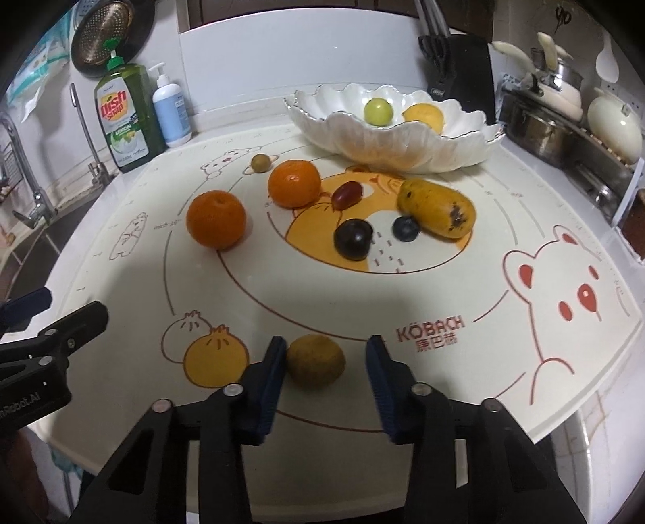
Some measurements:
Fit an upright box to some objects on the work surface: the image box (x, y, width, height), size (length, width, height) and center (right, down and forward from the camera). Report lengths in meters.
brown round fruit: [287, 334, 58, 55]; [0.026, 0.023, 0.022]; [-0.003, 0.050, 0.112] m
blueberry: [334, 219, 39, 42]; [0.025, 0.022, 0.022]; [0.021, -0.013, 0.168] m

